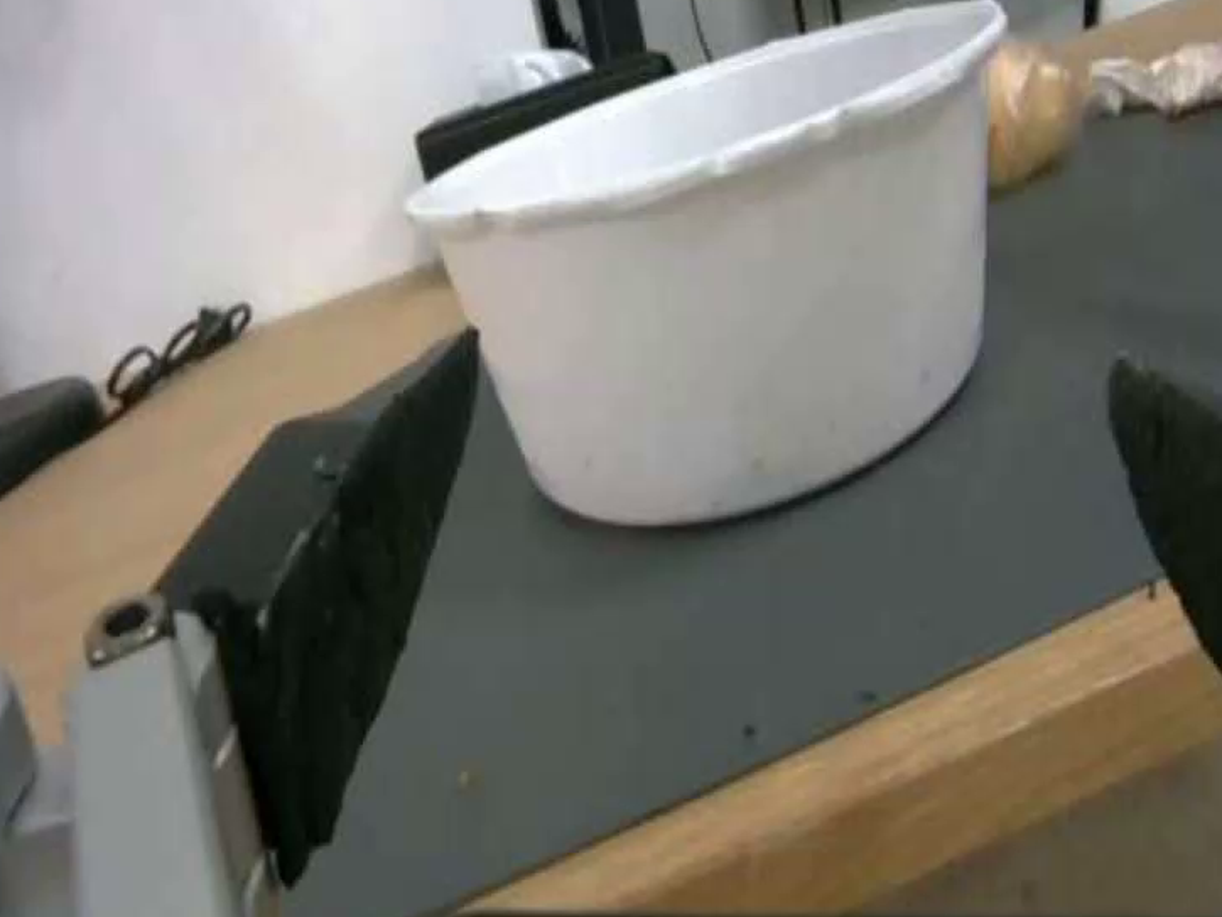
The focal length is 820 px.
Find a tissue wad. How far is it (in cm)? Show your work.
Pixel: (1177, 81)
Edge pixels: (1169, 52), (1179, 114)
Apparent span = √((1179 − 1169)² + (114 − 52)²) = 63 px
True span ≈ 3.6 cm
Distance = focal length × true span / apparent span = 820 × 3.6 / 63 = 46.9 cm
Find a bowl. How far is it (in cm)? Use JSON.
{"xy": [729, 260], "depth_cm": 23.3}
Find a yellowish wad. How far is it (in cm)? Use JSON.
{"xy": [1030, 110], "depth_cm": 45.6}
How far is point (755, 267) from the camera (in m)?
0.234
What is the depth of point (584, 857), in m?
0.192
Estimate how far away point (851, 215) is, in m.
0.238
